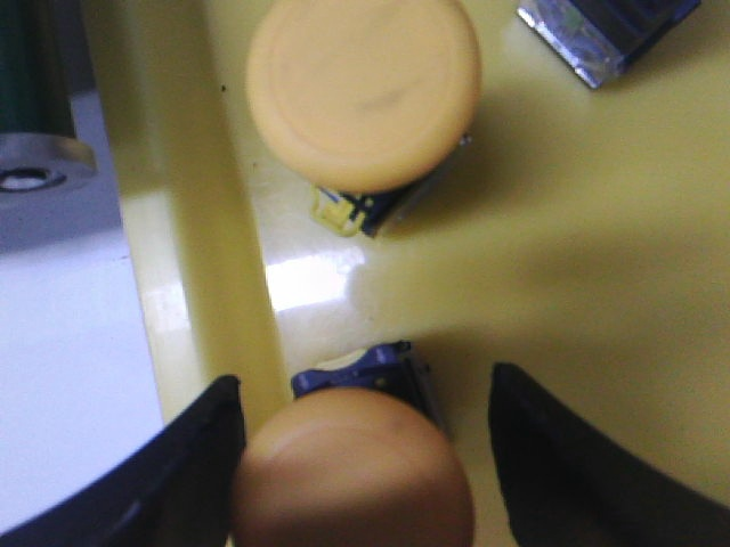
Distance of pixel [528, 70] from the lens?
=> 0.163 m.
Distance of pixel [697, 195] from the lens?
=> 0.157 m.
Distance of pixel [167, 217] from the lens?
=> 0.140 m.
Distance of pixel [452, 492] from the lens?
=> 0.083 m.
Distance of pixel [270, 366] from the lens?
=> 0.162 m.
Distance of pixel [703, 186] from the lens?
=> 0.157 m.
